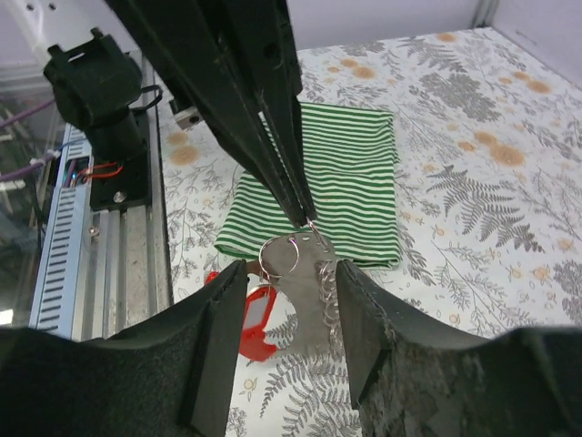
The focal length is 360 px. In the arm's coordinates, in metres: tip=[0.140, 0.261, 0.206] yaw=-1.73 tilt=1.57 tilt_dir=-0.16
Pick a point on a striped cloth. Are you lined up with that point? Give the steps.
Striped cloth: at (350, 155)
Spot straight below the gripper: (291, 394)
Offset right in the picture ≈ 0.077 m
Offset up in the picture ≈ 0.294 m
Picture right, in the arm's axes = (cos(yaw), sin(yaw)) = (cos(-1.73), sin(-1.73)) = (-0.159, -0.987)
Picture up, in the arm's axes = (-sin(yaw), cos(yaw)) = (0.987, -0.159)
Move = offset right × picture right + offset up × picture up = 0.077 × (-0.159, -0.987) + 0.294 × (0.987, -0.159) = (0.278, -0.123) m
Target = tip + move = (0.140, 0.261) + (0.278, -0.123) = (0.418, 0.138) m
Distance to move = √(0.278² + (-0.123)²) = 0.304 m
Lined up (within 0.02 m)? 0.304 ≥ 0.02, so no
